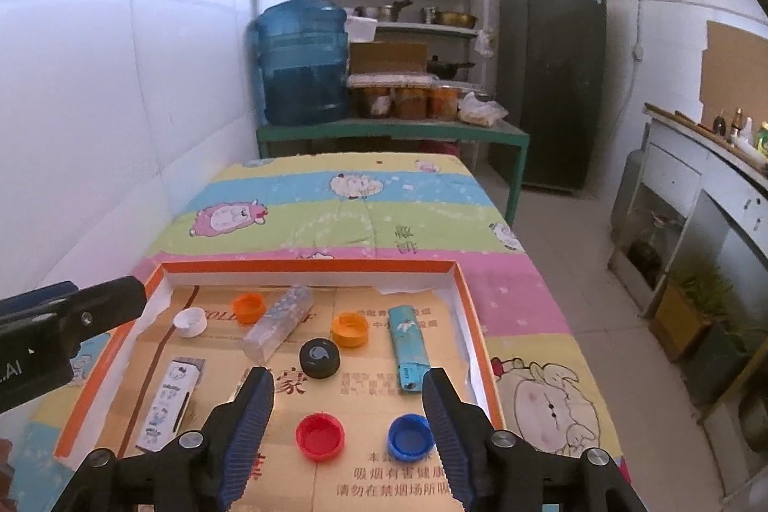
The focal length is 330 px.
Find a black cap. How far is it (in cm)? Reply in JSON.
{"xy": [320, 358], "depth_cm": 23.3}
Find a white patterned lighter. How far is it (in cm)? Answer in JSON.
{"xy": [168, 404], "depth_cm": 20.3}
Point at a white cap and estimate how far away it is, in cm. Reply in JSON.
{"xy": [191, 322], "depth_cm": 26.6}
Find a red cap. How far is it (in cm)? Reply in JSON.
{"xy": [320, 436], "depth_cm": 19.7}
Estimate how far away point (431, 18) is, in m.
1.477
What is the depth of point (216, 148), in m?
0.625
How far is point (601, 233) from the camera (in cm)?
140.8
